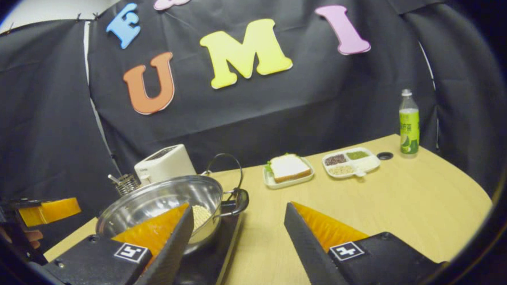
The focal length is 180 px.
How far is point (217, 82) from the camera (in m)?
0.82
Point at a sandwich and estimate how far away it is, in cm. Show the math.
Location: (286, 166)
Edges: (270, 172), (305, 162)
Span in the image = √((305 - 270)² + (172 - 162)²) = 36 px
Real span ≈ 11.2 cm
Depth = focal length · real span / span in the image = 180 · 11.2 / 36 = 56.0 cm
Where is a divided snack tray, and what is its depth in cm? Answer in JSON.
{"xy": [341, 166], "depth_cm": 46.9}
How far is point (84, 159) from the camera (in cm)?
77.5
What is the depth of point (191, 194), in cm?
39.1
